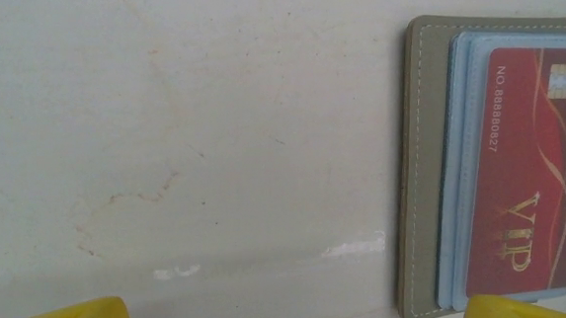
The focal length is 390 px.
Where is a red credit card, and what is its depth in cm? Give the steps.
Position in the image: (544, 100)
Edges: (528, 290), (548, 48)
Size in the image = √((548 − 528)² + (290 − 48)²) = 243 px
Real size ≈ 8.8 cm
Depth = focal length × real size / size in the image = 390 × 8.8 / 243 = 14.1 cm
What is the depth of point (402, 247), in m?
0.138
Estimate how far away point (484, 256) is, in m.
0.140
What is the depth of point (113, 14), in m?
0.109
